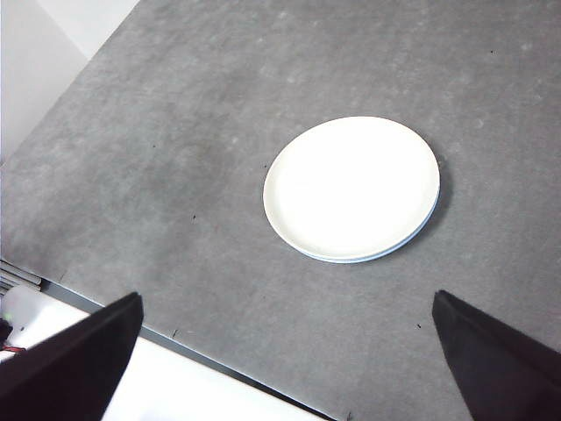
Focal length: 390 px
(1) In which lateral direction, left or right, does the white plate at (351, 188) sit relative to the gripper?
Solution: right
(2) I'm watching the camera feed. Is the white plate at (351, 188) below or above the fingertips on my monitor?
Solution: above
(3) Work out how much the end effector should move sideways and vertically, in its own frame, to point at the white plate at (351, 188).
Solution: right: 79 mm and down: 79 mm
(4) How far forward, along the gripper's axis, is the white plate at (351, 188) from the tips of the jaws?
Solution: 356 mm
